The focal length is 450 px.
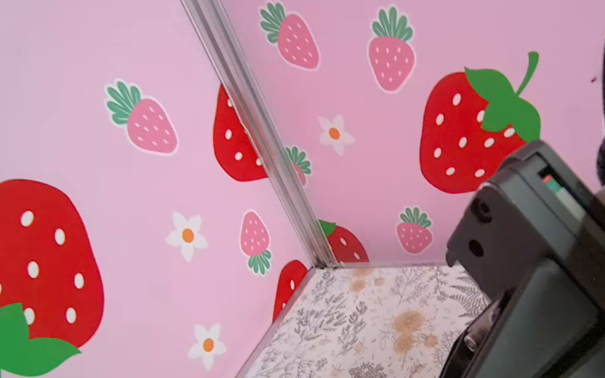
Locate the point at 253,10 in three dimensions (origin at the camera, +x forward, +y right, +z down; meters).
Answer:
(0.719, -0.055, -0.220)

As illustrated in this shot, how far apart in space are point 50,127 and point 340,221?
0.431m

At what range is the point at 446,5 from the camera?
569mm

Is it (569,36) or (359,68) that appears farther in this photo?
(359,68)

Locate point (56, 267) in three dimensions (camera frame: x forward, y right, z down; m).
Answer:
(0.554, -0.255, 0.086)

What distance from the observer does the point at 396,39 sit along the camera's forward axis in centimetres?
62.1

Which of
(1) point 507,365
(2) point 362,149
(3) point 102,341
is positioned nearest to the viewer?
(1) point 507,365

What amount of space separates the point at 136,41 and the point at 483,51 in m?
0.432

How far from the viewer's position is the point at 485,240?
13.8 cm

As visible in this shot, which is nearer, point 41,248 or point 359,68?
point 41,248

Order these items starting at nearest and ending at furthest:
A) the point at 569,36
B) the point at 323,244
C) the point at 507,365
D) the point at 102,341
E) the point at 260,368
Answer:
1. the point at 507,365
2. the point at 569,36
3. the point at 102,341
4. the point at 260,368
5. the point at 323,244

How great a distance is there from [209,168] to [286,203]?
157mm

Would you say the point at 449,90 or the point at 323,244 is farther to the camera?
the point at 323,244

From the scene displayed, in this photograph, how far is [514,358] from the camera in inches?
3.98

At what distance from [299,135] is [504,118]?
331 millimetres

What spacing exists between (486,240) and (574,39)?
48.2 cm

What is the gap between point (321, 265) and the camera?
88.1cm

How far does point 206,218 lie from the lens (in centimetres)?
71.3

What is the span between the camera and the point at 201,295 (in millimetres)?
682

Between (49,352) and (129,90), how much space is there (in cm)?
30.4

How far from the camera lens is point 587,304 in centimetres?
10.3

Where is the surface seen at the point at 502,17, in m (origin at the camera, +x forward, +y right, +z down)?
(0.539, 0.236, -0.186)

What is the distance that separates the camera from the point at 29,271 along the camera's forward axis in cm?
53.5
